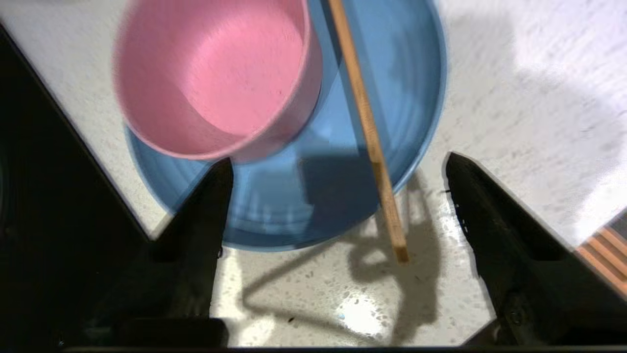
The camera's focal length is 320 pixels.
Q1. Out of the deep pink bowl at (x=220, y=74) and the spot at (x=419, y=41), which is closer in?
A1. spot at (x=419, y=41)

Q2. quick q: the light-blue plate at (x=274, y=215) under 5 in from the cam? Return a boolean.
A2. False

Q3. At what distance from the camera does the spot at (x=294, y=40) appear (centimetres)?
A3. 20

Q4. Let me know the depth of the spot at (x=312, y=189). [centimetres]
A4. 20

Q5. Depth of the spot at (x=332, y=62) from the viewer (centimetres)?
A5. 20

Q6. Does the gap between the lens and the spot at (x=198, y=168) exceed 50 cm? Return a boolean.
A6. False

